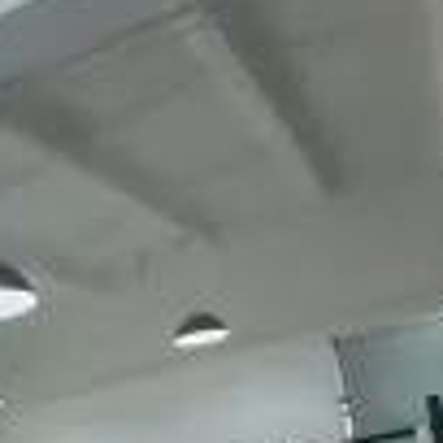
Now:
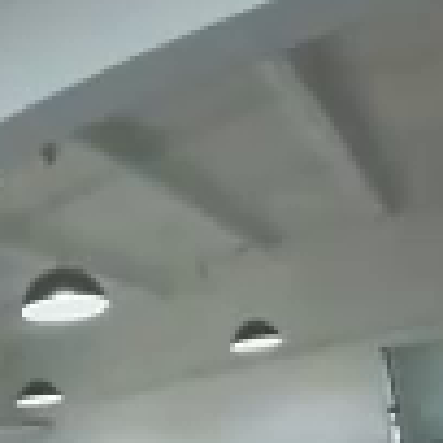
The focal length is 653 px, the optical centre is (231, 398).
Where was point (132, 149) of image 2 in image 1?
[61, 137]
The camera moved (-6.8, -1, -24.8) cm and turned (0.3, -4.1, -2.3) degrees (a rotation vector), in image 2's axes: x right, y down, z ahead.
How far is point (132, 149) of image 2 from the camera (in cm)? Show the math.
Same point in image 1: (61, 137)
Lens distortion: too large to triangulate
Depth ~ 454.2 cm
